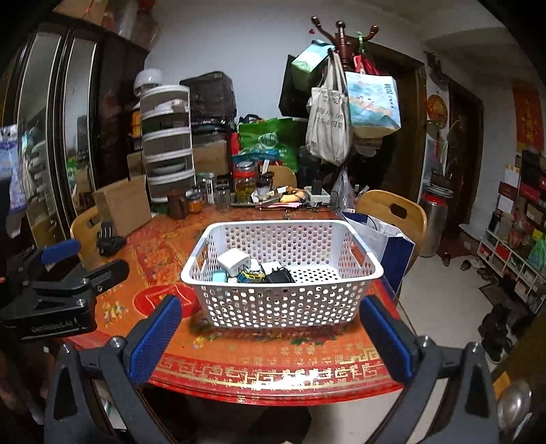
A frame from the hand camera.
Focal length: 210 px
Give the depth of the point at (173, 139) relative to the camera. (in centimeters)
Around 79.3 centimeters.
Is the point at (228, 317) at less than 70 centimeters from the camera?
Yep
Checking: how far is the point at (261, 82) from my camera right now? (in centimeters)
About 137.3 centimeters from the camera.
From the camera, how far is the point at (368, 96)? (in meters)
The camera is 0.770 meters from the point at (368, 96).
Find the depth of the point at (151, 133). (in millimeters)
Its depth is about 741 millimeters.
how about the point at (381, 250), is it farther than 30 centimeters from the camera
Yep
